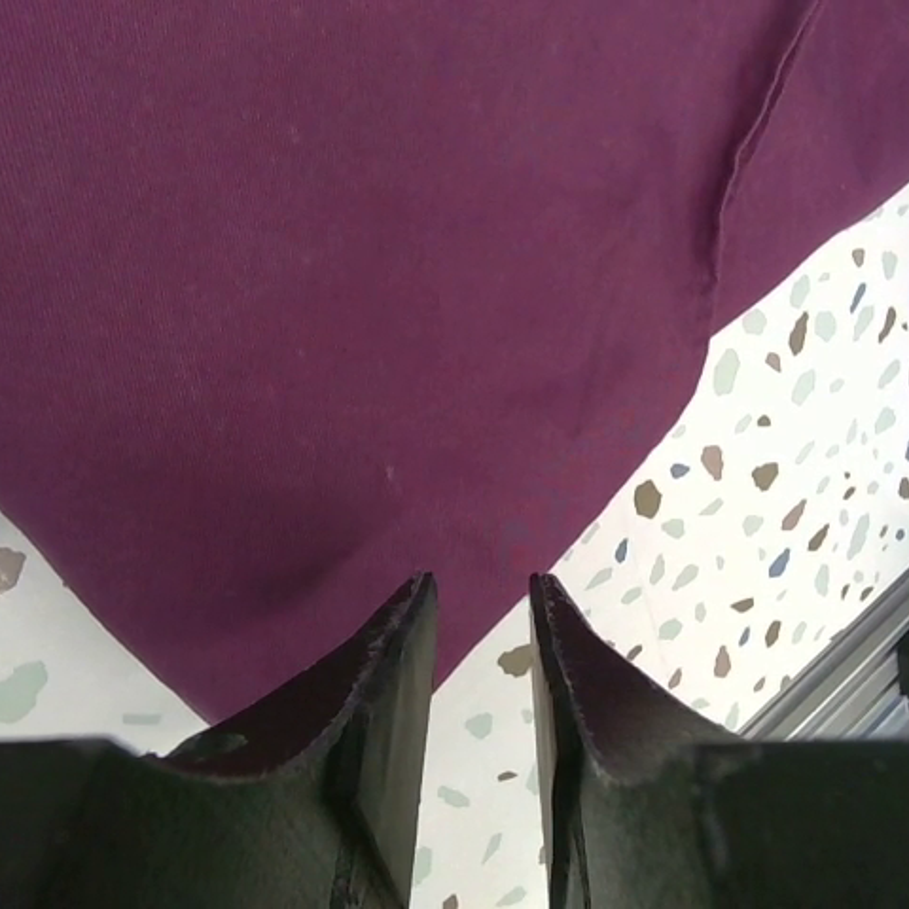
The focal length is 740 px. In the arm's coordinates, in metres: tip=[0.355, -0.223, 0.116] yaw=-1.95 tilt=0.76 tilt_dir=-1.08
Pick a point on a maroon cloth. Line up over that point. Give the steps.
Maroon cloth: at (317, 302)
Going straight down, the gripper lands at: (373, 497)
Gap right in the image ~ -0.012 m
Gap up in the image ~ 0.051 m
Image right, in the arm's axes = (cos(yaw), sin(yaw)) = (cos(-1.95), sin(-1.95)) = (-0.370, -0.929)
Image up, in the arm's axes = (-sin(yaw), cos(yaw)) = (0.929, -0.370)
Move = gap right * image right + gap up * image up = -0.012 * (-0.370, -0.929) + 0.051 * (0.929, -0.370) = (0.052, -0.008) m
Target = tip + move = (0.355, -0.223) + (0.052, -0.008) = (0.407, -0.231) m
Distance to move = sqrt(0.052**2 + (-0.008)**2) = 0.053 m
Lined up before the move (within 0.02 m)? 0.053 >= 0.02, so no
